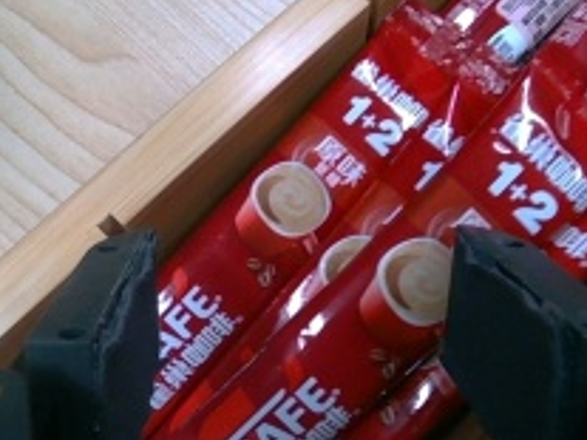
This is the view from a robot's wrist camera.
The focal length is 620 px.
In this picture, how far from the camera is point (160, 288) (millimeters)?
About 120mm.
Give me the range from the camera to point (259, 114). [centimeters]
About 11.9cm.
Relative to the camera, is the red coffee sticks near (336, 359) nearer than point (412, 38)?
Yes.
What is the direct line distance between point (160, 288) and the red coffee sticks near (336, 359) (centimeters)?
About 3.8cm.
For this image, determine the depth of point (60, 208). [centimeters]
About 10.9cm.
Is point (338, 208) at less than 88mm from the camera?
No.
